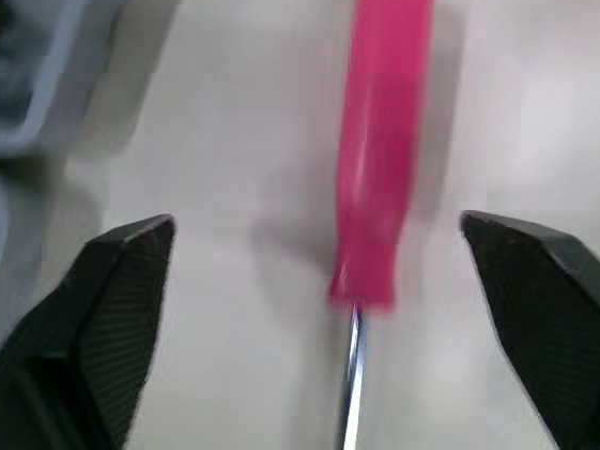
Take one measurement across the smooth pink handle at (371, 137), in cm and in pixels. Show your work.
Actual size ≈ 2.0 cm
Endpoints: (341, 134), (417, 143)
Size in pixels = √((417 − 341)² + (143 − 134)²) = 77 px
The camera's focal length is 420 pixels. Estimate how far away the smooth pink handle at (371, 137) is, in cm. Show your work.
Depth = focal length × actual size ÷ size in pixels = 420 × 2.0 ÷ 77 = 10.9 cm
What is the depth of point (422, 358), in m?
0.117
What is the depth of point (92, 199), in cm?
13.5
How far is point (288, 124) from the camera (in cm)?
13.0
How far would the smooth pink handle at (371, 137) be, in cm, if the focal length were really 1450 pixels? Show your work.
Depth = focal length × actual size ÷ size in pixels = 1450 × 2.0 ÷ 77 = 37.7 cm
